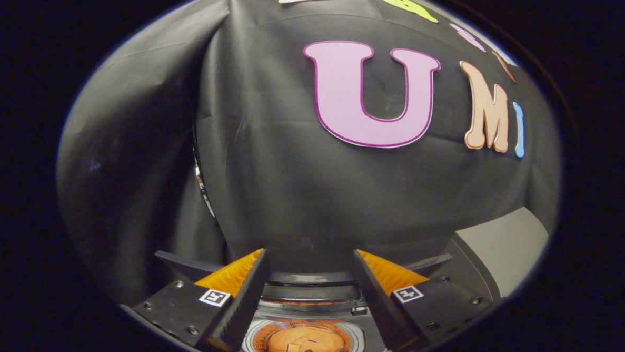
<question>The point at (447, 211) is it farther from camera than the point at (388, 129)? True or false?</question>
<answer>true</answer>
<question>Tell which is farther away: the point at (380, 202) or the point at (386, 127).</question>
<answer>the point at (380, 202)</answer>
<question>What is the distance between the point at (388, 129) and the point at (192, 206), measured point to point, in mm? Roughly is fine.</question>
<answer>470mm</answer>
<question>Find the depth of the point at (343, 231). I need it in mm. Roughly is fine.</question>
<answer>402mm</answer>
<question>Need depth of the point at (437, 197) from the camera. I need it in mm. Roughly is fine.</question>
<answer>365mm</answer>
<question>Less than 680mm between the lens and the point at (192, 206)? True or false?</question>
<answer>true</answer>
